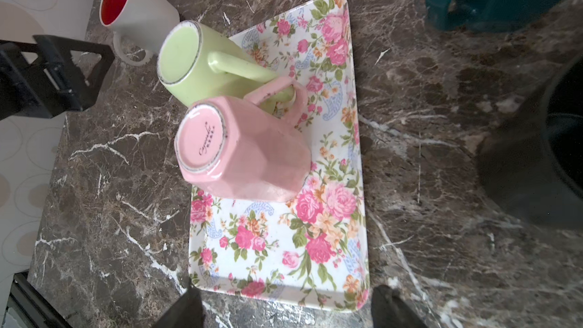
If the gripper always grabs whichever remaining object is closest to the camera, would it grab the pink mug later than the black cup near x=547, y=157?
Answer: yes
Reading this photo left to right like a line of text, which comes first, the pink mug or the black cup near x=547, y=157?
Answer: the pink mug
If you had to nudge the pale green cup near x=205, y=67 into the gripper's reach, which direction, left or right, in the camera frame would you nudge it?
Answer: right
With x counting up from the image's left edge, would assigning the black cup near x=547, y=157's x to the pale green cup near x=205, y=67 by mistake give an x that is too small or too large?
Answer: too large
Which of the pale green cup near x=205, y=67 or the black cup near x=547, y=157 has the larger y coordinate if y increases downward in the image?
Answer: the black cup
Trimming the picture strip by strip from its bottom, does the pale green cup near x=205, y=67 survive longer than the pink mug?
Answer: yes
